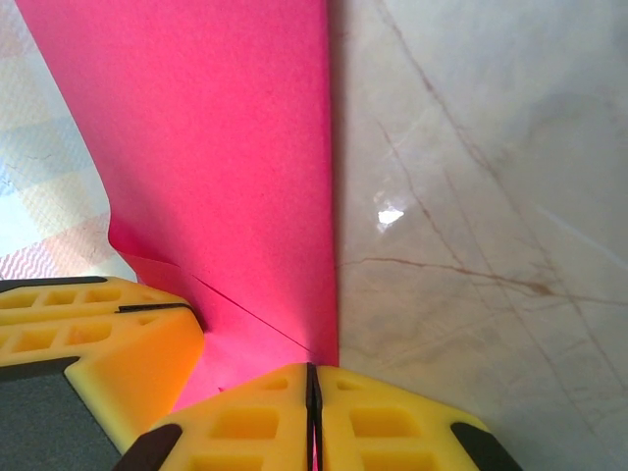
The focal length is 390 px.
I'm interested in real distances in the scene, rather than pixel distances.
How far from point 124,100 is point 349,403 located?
0.083m

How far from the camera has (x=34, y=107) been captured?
135 mm

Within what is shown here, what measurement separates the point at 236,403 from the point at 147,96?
0.066m

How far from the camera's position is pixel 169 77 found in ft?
0.245

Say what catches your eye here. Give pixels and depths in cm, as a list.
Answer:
- paper (226, 157): 7.6 cm
- bare table (471, 196): 4.8 cm

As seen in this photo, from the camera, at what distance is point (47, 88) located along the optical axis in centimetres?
11.9

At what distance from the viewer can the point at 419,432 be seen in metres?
0.061

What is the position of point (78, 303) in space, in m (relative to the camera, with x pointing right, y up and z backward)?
(-0.071, -0.021, -0.118)

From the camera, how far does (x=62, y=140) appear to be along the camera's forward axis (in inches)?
5.26

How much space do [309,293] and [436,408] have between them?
31mm

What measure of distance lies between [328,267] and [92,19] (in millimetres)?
71

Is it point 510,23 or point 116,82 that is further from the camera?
point 116,82

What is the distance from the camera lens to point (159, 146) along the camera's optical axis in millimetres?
91

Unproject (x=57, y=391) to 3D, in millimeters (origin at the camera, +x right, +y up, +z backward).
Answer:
(-57, -35, -86)

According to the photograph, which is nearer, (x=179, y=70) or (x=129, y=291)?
(x=179, y=70)

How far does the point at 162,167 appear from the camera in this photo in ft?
0.311

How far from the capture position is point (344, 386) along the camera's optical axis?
7.9cm

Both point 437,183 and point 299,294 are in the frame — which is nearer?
point 437,183
